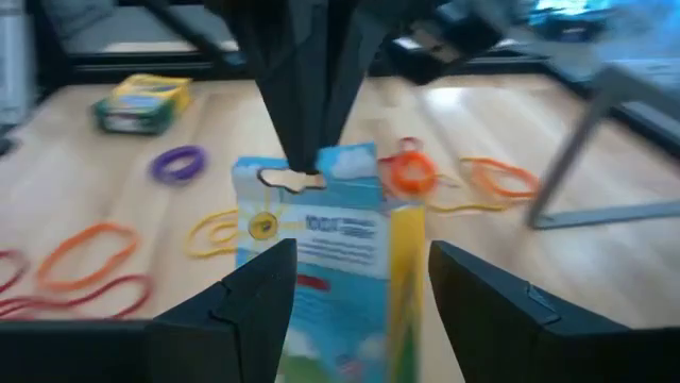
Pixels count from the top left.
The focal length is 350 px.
the box at pixel (145, 104) offset from fingertips:
left: 0.227 m, up: 0.014 m, forward: 0.299 m
